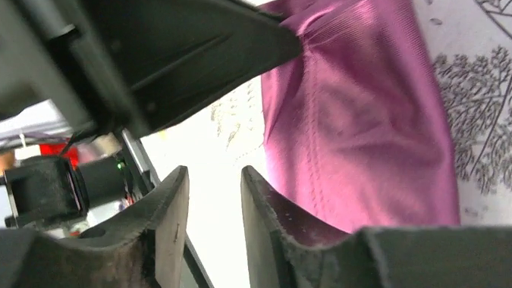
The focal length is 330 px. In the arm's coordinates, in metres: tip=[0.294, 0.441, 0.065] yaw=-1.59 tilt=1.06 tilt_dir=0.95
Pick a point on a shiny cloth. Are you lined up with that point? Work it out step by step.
Shiny cloth: at (359, 149)
Going straight down, the gripper lands at: (277, 150)
Offset right in the image ≈ 0.044 m
Offset up in the image ≈ 0.015 m
Image right, in the arm's axes = (cos(yaw), sin(yaw)) = (cos(-1.59), sin(-1.59)) = (-0.019, -1.000)
Image up, in the arm's axes = (-sin(yaw), cos(yaw)) = (1.000, -0.019)
Move = offset right * image right + offset up * image up = 0.044 * (-0.019, -1.000) + 0.015 * (1.000, -0.019) = (0.014, -0.044) m
Target = tip + move = (0.294, 0.441) + (0.014, -0.044) = (0.308, 0.397) m
Distance to move = sqrt(0.014^2 + (-0.044)^2) = 0.046 m
Lined up (within 0.02 m)? 0.046 >= 0.02, so no
